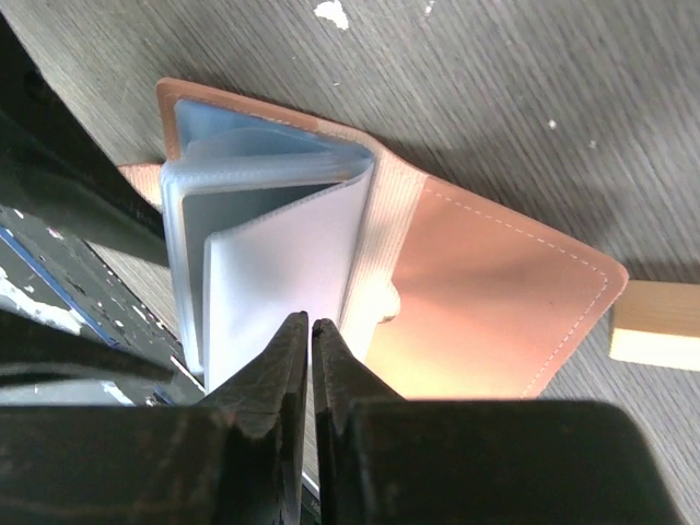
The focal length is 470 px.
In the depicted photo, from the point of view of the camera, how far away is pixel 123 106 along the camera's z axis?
0.182 m

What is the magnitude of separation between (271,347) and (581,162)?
9.7 centimetres

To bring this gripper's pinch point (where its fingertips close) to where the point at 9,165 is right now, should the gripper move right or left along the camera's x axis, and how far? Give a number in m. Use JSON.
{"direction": "left", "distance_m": 0.078}

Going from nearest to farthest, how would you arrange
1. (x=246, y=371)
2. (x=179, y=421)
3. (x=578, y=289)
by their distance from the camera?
1. (x=179, y=421)
2. (x=246, y=371)
3. (x=578, y=289)

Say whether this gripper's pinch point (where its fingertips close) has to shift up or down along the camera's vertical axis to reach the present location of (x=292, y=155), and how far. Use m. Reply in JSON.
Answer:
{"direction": "up", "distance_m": 0.052}

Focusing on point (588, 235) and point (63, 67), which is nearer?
point (588, 235)

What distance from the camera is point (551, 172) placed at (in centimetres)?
13.8

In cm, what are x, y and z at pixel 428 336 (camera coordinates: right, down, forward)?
(2.9, 2.8, 18.3)

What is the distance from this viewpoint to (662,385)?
0.167 metres

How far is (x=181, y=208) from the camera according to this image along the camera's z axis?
125 millimetres

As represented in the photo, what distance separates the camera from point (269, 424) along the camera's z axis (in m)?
0.065

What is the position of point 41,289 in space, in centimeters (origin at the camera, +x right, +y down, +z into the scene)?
(-20.1, 1.7, 29.2)

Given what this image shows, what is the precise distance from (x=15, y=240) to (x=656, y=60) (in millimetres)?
321

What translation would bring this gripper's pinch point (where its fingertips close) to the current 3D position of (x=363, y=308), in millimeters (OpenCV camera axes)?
(18, -2, 37)

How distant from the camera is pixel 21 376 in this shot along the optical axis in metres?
0.128

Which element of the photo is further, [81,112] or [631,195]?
[81,112]

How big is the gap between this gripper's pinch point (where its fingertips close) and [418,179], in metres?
0.057

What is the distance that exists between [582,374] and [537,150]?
0.293 feet

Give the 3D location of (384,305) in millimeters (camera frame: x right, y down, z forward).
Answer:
(13, 16, 182)

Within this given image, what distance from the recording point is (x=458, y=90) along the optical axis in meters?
0.134

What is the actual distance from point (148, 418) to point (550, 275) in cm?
14.3

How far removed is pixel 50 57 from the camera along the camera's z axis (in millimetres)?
181

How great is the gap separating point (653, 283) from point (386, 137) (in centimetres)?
9.1

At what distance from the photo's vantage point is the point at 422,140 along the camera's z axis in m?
0.147

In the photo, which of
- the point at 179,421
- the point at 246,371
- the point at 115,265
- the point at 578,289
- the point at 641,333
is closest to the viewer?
the point at 179,421

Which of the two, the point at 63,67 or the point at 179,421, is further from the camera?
the point at 63,67

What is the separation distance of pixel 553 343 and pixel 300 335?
3.63 inches
